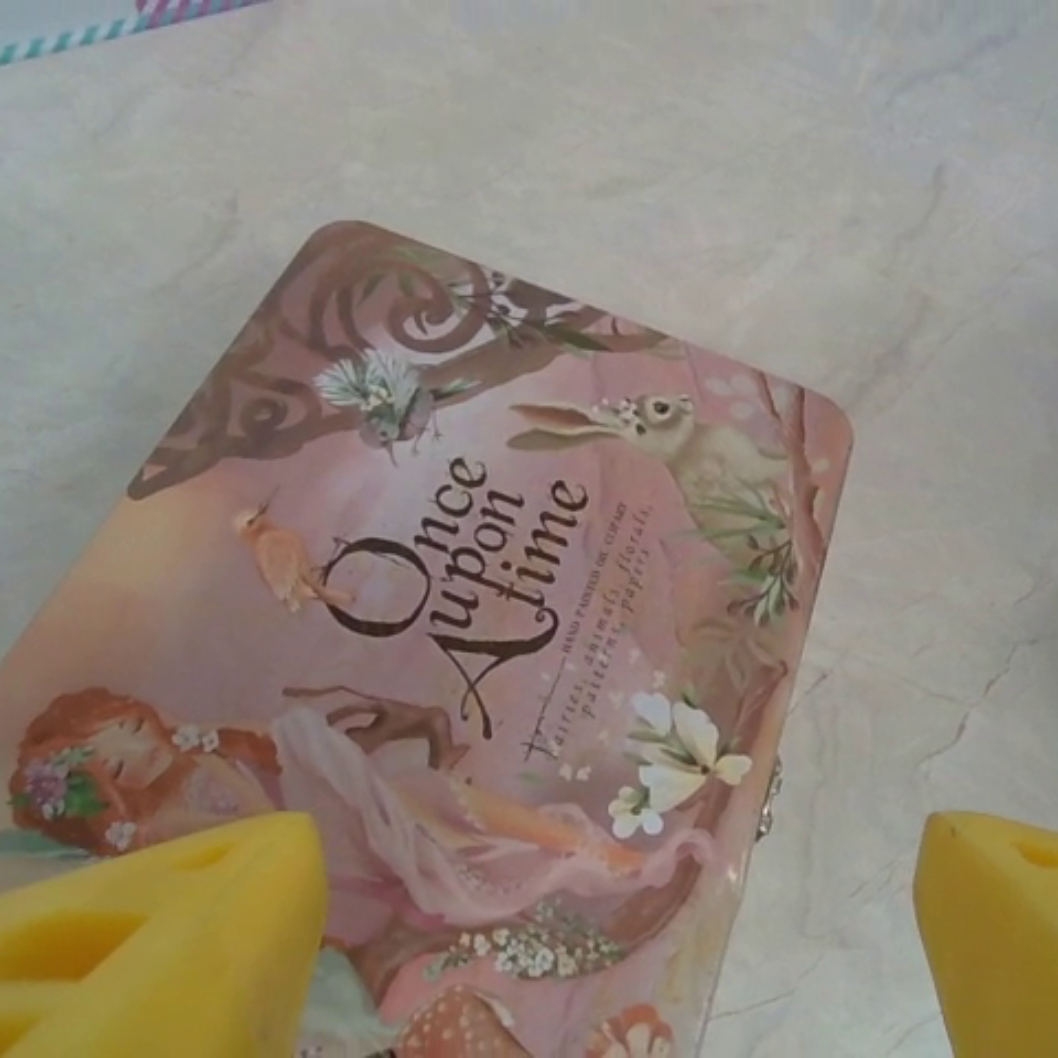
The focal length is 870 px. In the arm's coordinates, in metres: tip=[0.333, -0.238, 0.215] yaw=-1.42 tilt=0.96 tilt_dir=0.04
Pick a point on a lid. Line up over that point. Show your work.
Lid: pixel (494, 640)
Going straight down, the gripper lands at: (537, 932)
Error right in the picture ≈ -0.013 m
Error up in the picture ≈ 0.067 m
Picture right, in the arm's axes = (cos(yaw), sin(yaw)) = (cos(-1.42), sin(-1.42)) = (0.150, -0.989)
Picture up, in the arm's axes = (-sin(yaw), cos(yaw)) = (0.989, 0.150)
Move = error right × picture right + error up × picture up = -0.013 × (0.150, -0.989) + 0.067 × (0.989, 0.150) = (0.064, 0.023) m
Target = tip + move = (0.333, -0.238) + (0.064, 0.023) = (0.397, -0.215) m
Distance to move = √(0.064² + 0.023²) = 0.068 m
Lined up before moving (within 0.02 m)? 0.068 ≥ 0.02, so no
